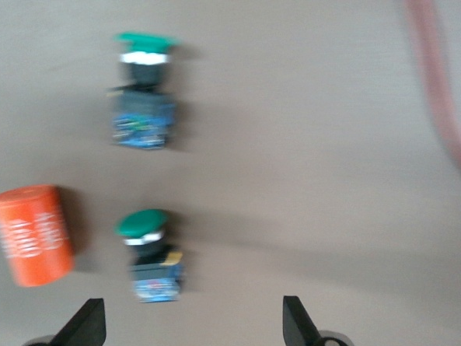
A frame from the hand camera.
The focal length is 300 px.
**Question:** For alignment with the orange cylinder @ <32, 234>, how should the TCP move sideways and vertically in the tool frame?
**Answer:** 14.3 centimetres left, 1.7 centimetres up

**Question:** Teleop check — nudging the hand 20 centimetres forward, would it still be short of the orange cylinder @ <32, 234>? Reply YES or NO.
**Answer:** NO

